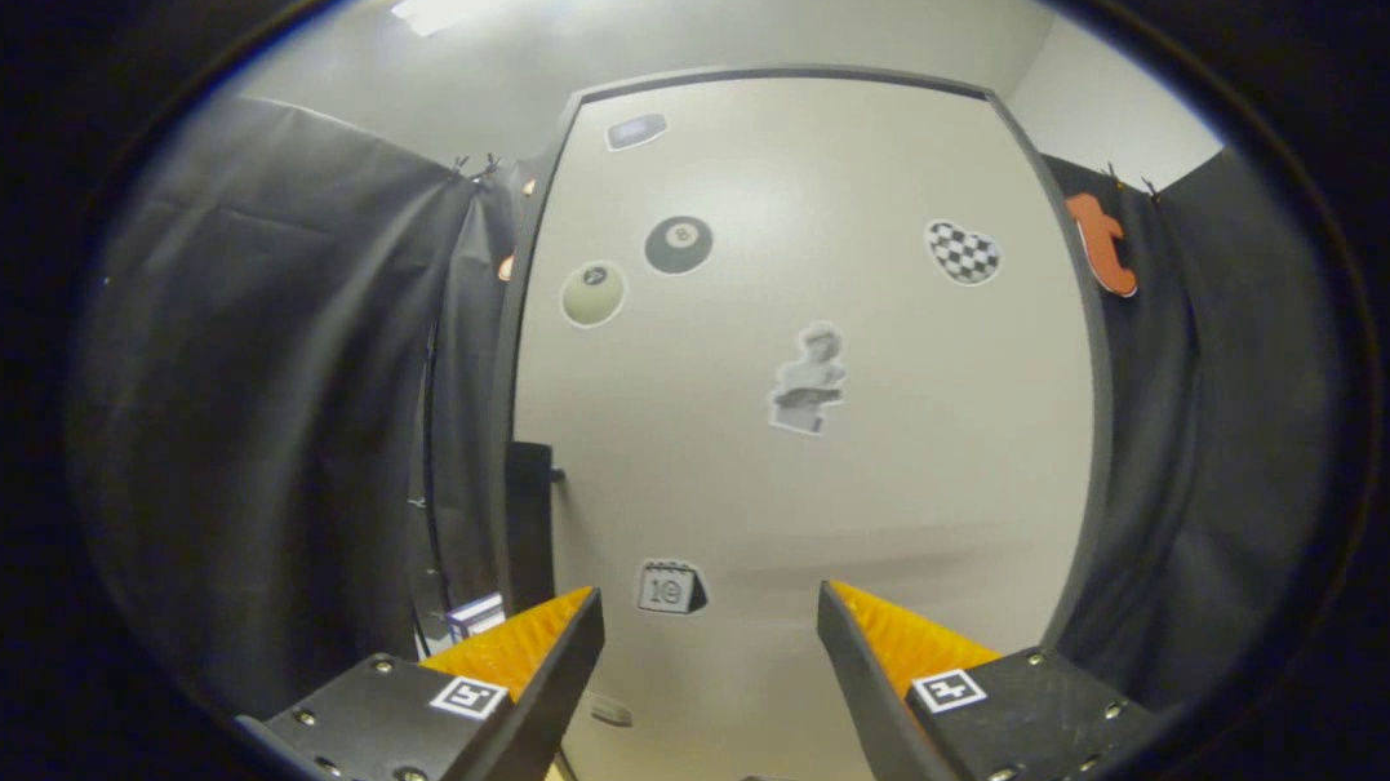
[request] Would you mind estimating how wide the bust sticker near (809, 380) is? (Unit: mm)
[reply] 36 mm
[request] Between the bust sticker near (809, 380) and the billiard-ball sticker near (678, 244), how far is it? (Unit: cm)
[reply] 13.0 cm
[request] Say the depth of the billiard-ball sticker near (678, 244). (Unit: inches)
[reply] 9.6 in
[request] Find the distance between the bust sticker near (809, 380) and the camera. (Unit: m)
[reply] 0.216 m
